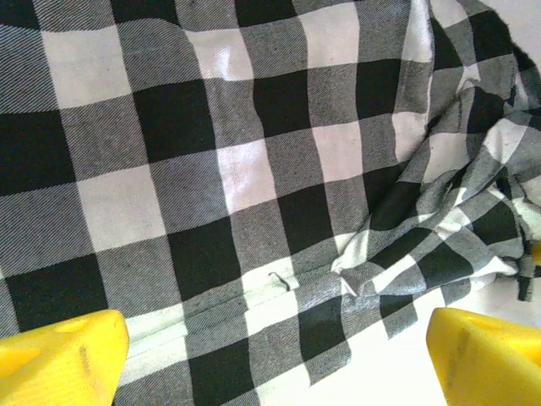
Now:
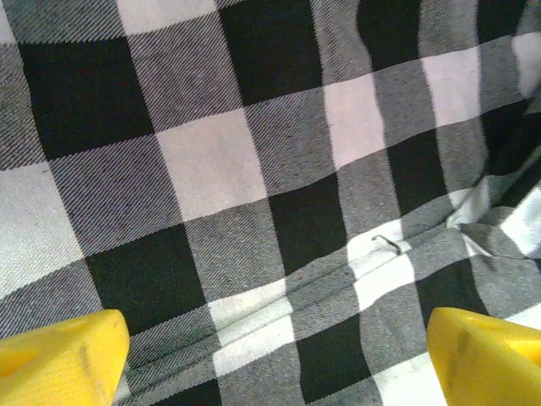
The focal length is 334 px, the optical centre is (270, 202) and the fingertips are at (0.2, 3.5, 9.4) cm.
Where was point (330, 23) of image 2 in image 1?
[222, 103]
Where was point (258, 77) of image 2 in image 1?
[161, 142]
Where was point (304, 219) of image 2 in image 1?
[200, 254]
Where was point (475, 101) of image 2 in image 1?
[358, 163]
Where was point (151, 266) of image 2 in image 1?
[64, 289]
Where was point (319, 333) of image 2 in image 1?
[209, 353]
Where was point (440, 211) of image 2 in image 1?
[327, 251]
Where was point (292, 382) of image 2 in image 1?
[185, 396]
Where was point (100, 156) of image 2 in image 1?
[27, 198]
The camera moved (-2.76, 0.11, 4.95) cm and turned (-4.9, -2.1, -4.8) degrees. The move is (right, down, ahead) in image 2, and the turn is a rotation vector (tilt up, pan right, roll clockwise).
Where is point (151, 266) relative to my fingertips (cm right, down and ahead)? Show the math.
Same point in image 1: (64, 289)
Lens distortion: too large to triangulate
Depth: about 13.5 cm
Right of the camera = (x - centre x) * depth / focal length = (151 - 270) * 13.5 / 334 = -4.8 cm
Down from the camera = (y - centre y) * depth / focal length = (266 - 202) * 13.5 / 334 = 2.6 cm
From the fingertips = (right, down, depth) - fingertips = (-4.8, 2.6, 13.5) - (0.2, 3.5, 9.4) = (-5.0, -0.9, 4.1) cm
Between the fingers? no
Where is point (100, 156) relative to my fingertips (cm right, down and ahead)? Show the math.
Same point in image 1: (27, 198)
Lens distortion: too large to triangulate
Depth: about 12.8 cm
Right of the camera = (x - centre x) * depth / focal length = (100 - 270) * 12.8 / 334 = -6.5 cm
Down from the camera = (y - centre y) * depth / focal length = (156 - 202) * 12.8 / 334 = -1.8 cm
From the fingertips = (right, down, depth) - fingertips = (-6.5, -1.8, 12.8) - (0.2, 3.5, 9.4) = (-6.7, -5.3, 3.4) cm
Between the fingers? no
